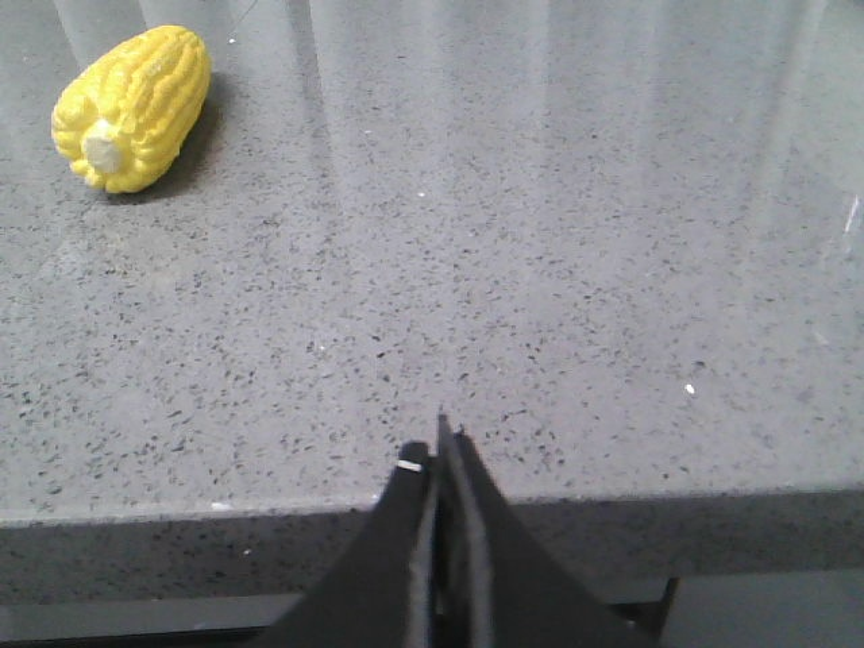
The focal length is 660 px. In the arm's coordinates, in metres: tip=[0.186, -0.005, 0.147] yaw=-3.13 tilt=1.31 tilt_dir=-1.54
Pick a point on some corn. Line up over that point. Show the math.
Corn: pixel (132, 108)
Going straight down, the gripper lands at: (461, 623)
Error right in the picture ≈ -0.127 m
Error up in the picture ≈ 0.202 m
Picture right, in the arm's axes = (cos(yaw), sin(yaw)) = (cos(-3.13), sin(-3.13)) = (-1.000, -0.012)
Picture up, in the arm's axes = (-sin(yaw), cos(yaw)) = (0.012, -1.000)
Move = error right · picture right + error up · picture up = -0.127 · (-1.000, -0.012) + 0.202 · (0.012, -1.000) = (0.129, -0.200) m
New position = tip + move = (0.186, -0.005) + (0.129, -0.200) = (0.315, -0.205) m
Distance to move = √(0.129² + (-0.200)²) = 0.238 m
Lined up before moving (within 0.02 m)? 0.238 ≥ 0.02, so no
